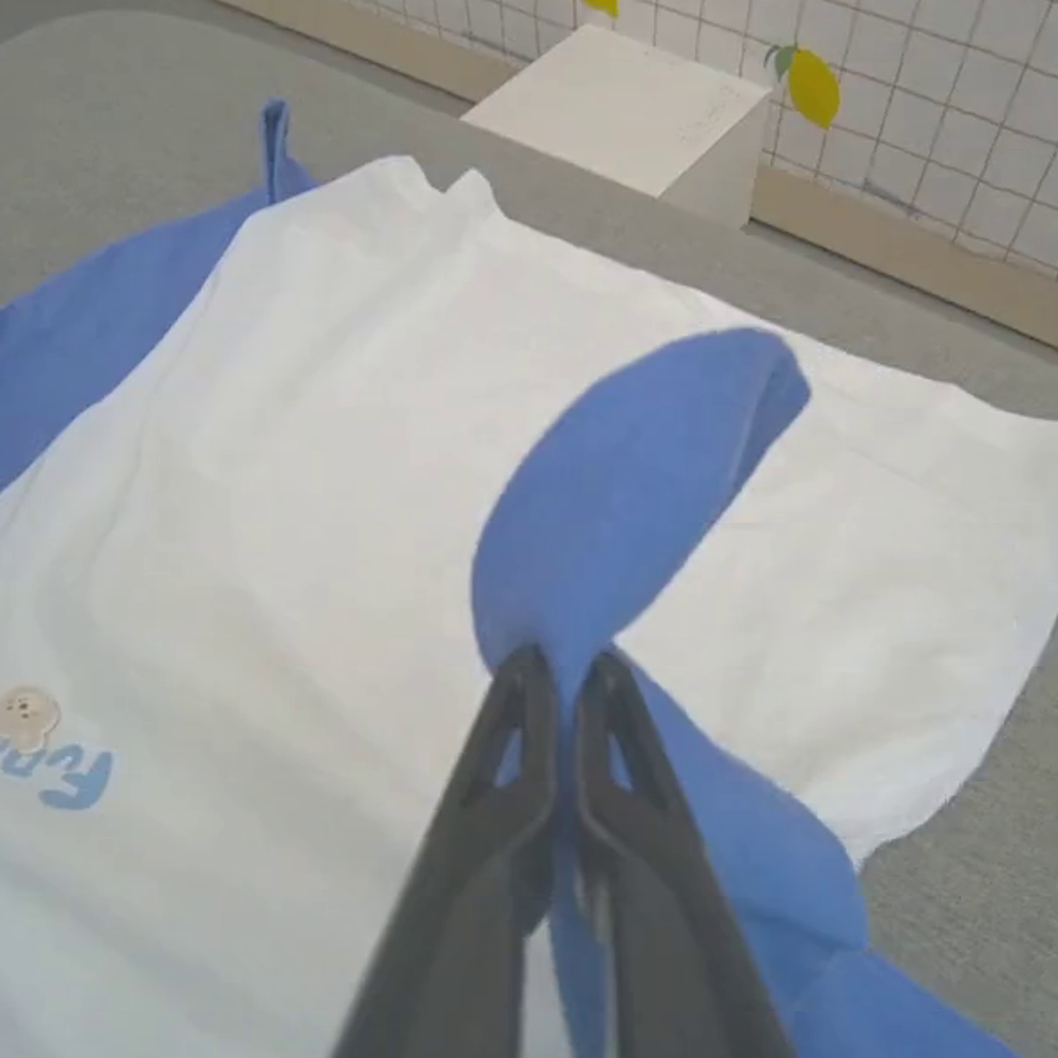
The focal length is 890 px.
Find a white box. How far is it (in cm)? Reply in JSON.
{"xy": [629, 112], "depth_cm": 84.3}
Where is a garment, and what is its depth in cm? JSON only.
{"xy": [47, 807], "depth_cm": 27.1}
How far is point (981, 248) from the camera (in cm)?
83.5
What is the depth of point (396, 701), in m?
0.279
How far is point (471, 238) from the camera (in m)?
0.392
